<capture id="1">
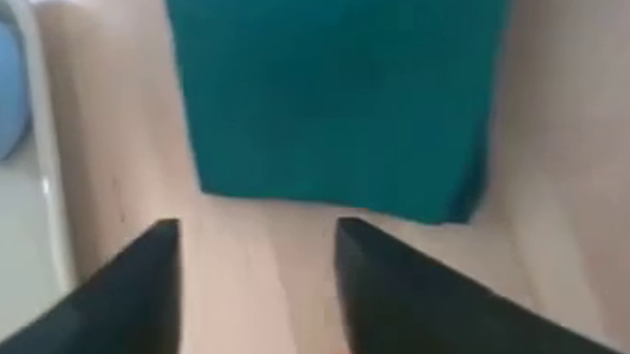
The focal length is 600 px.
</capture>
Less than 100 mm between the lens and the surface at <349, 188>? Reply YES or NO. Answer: NO
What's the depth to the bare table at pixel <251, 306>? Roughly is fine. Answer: The camera is 224 mm from the bare table at pixel <251, 306>.
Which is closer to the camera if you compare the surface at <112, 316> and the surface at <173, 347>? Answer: The surface at <112, 316> is the nearer one.
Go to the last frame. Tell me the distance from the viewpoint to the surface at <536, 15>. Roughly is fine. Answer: It's 184 mm away.
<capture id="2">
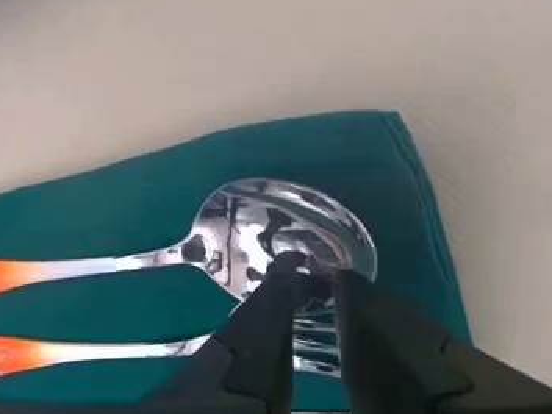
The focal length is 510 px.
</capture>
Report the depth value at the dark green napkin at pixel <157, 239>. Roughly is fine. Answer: Maybe 169 mm.
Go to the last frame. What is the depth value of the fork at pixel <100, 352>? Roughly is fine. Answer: The fork at pixel <100, 352> sits about 190 mm away.
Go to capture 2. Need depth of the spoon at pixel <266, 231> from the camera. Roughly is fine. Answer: It's 147 mm away.
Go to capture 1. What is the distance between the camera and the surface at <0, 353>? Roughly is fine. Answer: It's 58 mm away.
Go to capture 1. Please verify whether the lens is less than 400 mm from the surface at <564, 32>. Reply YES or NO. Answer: YES
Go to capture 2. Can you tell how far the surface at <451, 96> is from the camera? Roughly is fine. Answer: Approximately 132 mm.
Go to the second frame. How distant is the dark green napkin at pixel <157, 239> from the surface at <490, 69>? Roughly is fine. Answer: Around 112 mm.
